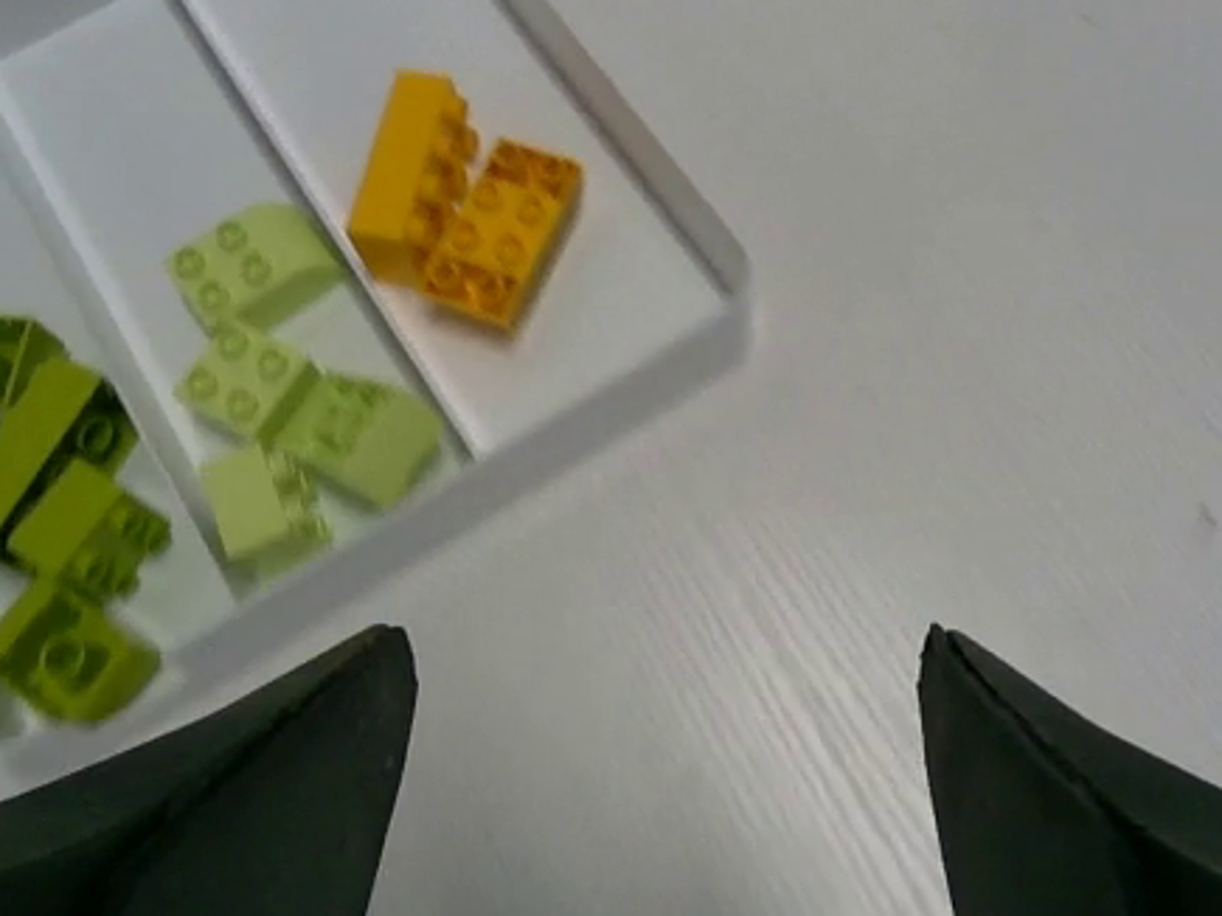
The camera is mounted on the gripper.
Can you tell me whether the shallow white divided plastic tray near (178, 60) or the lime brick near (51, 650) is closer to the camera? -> lime brick
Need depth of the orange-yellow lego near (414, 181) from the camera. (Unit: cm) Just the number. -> 35
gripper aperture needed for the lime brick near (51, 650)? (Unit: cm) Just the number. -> 5
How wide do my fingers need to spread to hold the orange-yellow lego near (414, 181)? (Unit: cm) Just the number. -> 3
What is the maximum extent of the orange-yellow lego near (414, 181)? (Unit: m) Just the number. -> 0.07
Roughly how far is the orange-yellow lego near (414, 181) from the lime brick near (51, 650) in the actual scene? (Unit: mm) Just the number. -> 178
